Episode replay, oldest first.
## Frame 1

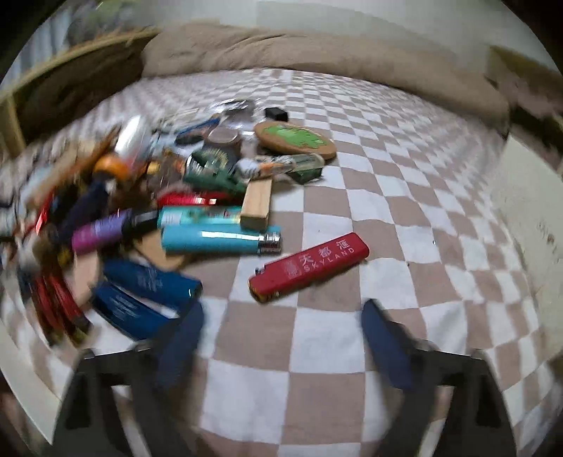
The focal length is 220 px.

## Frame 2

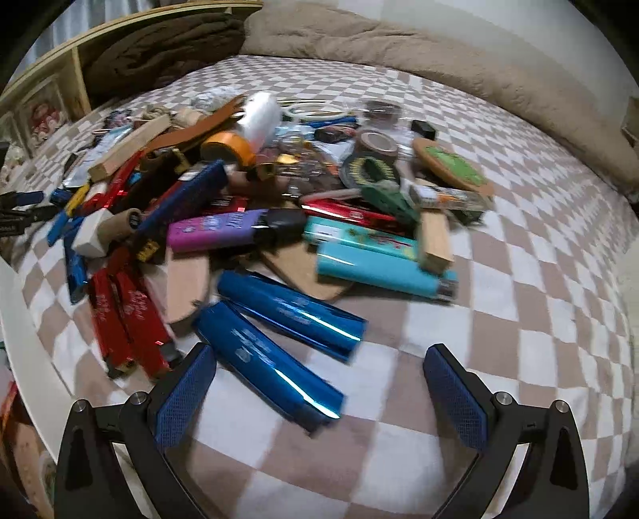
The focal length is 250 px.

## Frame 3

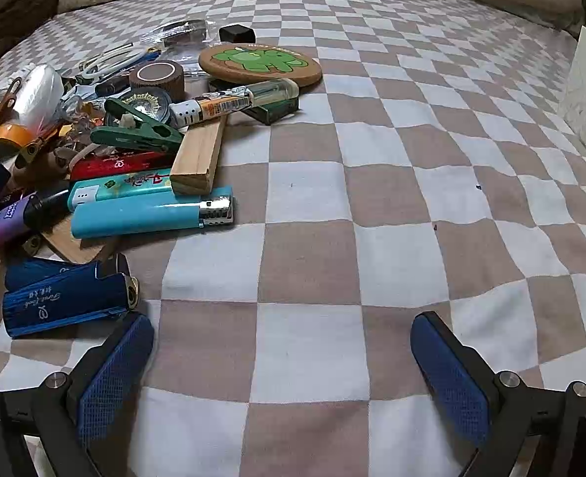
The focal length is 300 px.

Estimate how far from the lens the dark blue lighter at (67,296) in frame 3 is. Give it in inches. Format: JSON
{"result_in": 3.7}
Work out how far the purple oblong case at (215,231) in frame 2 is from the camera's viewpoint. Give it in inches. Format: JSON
{"result_in": 5.0}
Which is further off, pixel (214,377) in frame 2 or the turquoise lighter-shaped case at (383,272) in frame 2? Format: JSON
{"result": "turquoise lighter-shaped case at (383,272) in frame 2"}
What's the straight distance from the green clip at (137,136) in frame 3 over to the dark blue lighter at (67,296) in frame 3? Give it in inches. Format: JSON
{"result_in": 3.3}
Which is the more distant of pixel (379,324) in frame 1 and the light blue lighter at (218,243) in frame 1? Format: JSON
{"result": "light blue lighter at (218,243) in frame 1"}
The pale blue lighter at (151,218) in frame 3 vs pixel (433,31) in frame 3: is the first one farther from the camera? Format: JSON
{"result": false}
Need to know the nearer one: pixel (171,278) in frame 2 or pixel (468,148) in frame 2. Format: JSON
{"result": "pixel (171,278) in frame 2"}
